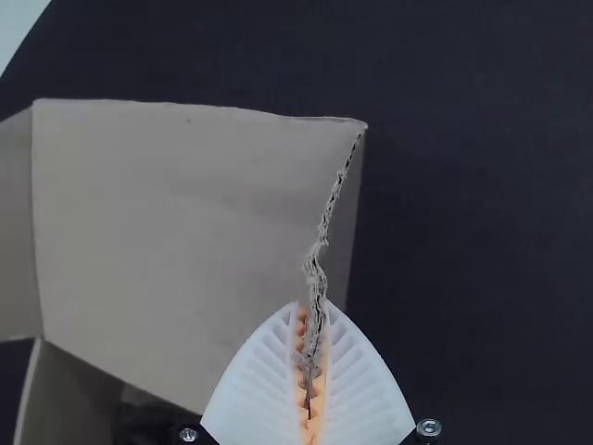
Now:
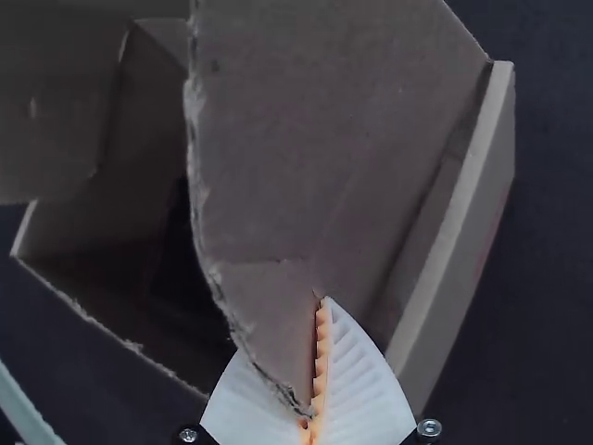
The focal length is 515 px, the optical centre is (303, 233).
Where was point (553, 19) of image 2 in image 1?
[425, 274]
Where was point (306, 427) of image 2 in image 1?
moved
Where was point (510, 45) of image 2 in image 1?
[377, 314]
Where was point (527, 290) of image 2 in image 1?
out of view
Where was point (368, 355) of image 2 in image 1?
moved
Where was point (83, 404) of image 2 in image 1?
out of view
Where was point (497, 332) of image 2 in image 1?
out of view
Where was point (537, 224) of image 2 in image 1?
out of view
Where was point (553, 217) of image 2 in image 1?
out of view
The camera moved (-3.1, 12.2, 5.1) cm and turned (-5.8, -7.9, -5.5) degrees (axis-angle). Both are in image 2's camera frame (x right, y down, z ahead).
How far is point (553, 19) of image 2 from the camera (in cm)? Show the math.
Match in image 1: (425, 274)
Lens distortion: too large to triangulate
Depth ≈ 22.7 cm
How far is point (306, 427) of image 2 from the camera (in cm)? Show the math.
Match in image 1: it moved, so can't triangulate
Depth ≈ 11.2 cm
